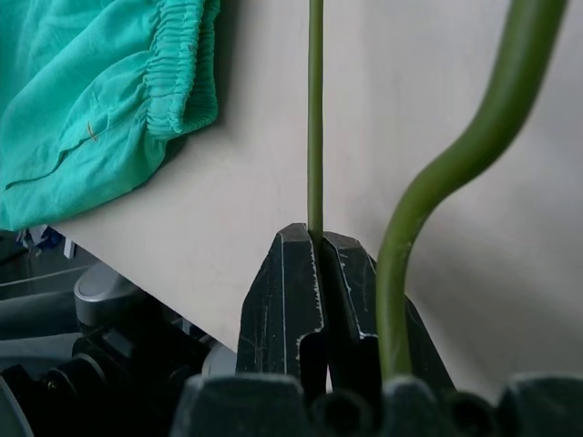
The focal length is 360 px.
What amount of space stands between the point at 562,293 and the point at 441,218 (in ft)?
0.119

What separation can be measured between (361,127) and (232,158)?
58 millimetres

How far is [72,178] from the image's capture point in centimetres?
19.3

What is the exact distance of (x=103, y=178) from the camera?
0.590 ft

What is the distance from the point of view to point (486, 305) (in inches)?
4.12

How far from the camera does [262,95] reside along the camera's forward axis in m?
0.145

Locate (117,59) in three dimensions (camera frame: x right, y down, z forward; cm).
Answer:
(-8.1, -7.5, 17.1)

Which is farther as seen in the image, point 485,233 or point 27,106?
point 27,106

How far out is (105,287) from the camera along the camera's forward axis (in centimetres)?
41.5

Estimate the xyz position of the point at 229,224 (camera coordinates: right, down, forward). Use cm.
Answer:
(-2.5, 0.3, 15.8)

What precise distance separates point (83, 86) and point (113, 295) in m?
0.275

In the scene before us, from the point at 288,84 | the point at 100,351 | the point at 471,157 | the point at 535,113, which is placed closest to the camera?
the point at 471,157

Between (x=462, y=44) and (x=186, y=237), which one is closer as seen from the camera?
(x=462, y=44)

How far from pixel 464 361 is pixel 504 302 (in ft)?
0.072

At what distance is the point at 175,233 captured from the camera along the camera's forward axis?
17.7 cm

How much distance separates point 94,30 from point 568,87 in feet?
0.640

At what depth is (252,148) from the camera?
0.149 metres

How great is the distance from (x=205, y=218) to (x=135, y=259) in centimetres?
5.9

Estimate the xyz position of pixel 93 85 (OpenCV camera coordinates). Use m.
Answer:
(-0.094, -0.064, 0.173)

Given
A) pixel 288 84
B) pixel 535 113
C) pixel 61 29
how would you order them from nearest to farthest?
pixel 535 113
pixel 288 84
pixel 61 29

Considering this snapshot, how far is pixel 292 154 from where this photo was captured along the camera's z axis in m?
0.139

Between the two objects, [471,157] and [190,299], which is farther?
[190,299]

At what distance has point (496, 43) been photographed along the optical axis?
0.101 m
